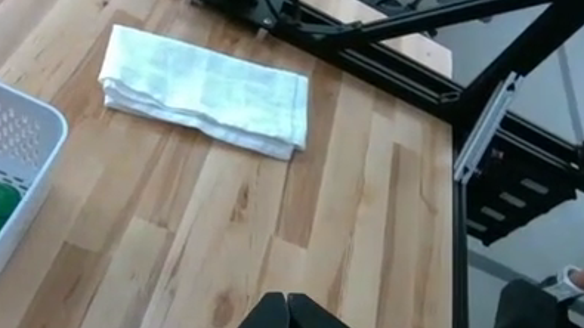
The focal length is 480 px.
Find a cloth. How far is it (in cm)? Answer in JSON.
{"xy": [176, 83], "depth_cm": 53.1}
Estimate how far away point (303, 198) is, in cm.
53.1
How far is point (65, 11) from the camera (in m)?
0.54
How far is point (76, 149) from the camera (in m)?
0.46
